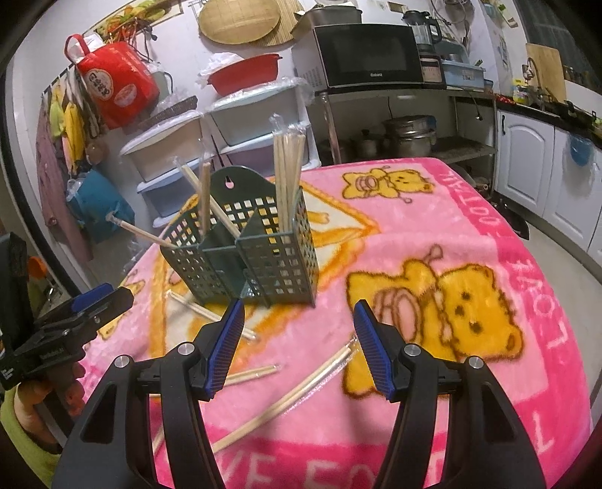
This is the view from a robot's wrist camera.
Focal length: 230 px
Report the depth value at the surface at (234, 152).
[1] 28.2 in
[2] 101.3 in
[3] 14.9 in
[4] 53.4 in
1
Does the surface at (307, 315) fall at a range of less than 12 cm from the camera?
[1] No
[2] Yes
1
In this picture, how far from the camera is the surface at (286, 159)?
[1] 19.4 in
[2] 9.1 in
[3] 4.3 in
2
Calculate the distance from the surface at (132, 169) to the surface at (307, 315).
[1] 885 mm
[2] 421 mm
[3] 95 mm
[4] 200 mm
1
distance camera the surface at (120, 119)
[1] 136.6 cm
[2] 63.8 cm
2
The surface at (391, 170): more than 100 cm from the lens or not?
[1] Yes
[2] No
2
